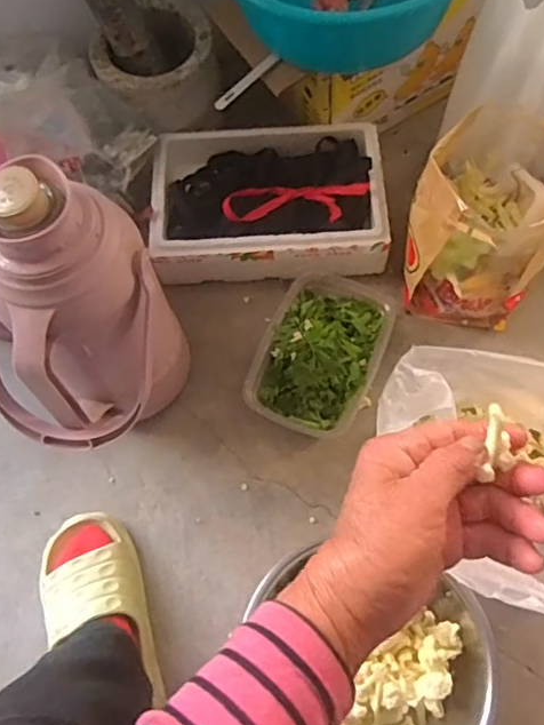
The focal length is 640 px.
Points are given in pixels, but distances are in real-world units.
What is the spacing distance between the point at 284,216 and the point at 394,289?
0.180 m

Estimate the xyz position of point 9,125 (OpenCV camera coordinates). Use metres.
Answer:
(-0.337, -0.305, 0.818)

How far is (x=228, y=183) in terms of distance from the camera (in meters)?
0.890

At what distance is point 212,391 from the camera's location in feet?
2.769

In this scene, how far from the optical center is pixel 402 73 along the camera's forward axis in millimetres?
887

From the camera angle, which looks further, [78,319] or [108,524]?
[108,524]

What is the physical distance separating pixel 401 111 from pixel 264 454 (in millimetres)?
546

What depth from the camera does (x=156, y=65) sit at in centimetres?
87.5

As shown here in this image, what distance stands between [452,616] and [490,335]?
35.1 cm

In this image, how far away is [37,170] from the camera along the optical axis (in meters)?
0.515

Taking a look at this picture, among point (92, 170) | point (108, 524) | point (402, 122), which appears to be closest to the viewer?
point (108, 524)

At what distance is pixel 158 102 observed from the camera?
85.9 cm

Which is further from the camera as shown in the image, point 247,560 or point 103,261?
point 247,560

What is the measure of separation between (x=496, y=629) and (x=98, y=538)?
44.7 cm

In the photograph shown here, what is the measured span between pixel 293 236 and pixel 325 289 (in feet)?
0.266

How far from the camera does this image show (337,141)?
88.2 cm

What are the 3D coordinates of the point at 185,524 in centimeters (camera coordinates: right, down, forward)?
(-10.4, 19.5, 77.7)

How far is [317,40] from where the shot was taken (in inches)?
29.86

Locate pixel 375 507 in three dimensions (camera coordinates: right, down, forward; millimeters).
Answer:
(49, 68, 306)

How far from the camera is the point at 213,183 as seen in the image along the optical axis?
888mm

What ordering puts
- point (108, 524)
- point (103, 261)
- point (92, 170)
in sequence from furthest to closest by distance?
1. point (92, 170)
2. point (108, 524)
3. point (103, 261)

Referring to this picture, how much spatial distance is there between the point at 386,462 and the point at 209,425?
0.514 metres
